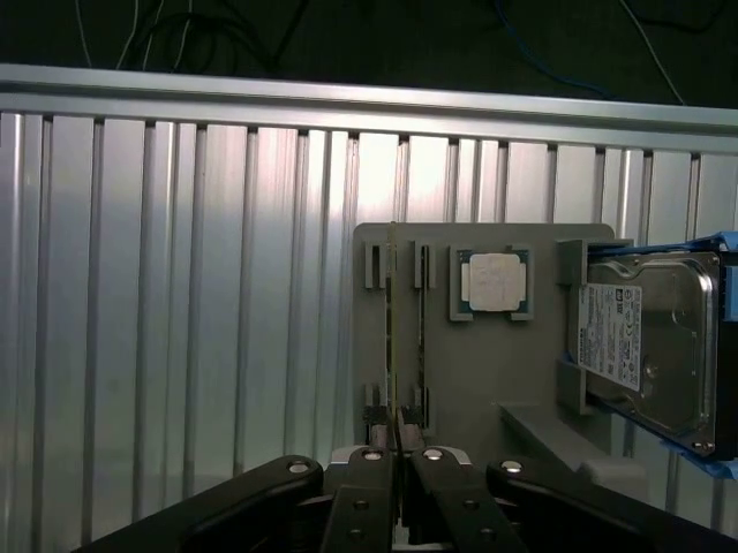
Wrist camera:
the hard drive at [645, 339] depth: 10 inches
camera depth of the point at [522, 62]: 47 inches
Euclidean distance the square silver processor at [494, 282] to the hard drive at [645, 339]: 4 inches
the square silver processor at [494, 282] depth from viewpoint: 13 inches
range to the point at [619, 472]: 9 inches
